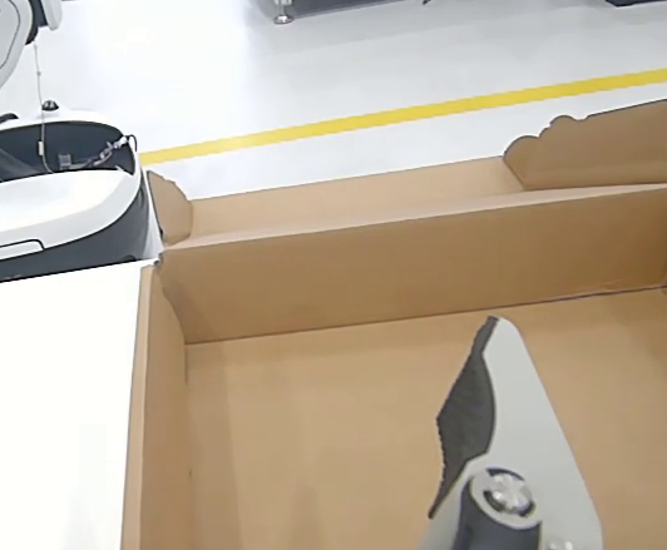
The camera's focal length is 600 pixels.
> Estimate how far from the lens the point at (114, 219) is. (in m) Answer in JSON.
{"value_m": 1.26}
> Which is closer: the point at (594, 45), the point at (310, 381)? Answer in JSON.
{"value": "point at (310, 381)"}
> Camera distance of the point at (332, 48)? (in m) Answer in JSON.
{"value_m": 2.63}
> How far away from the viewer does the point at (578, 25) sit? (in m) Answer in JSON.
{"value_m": 2.72}
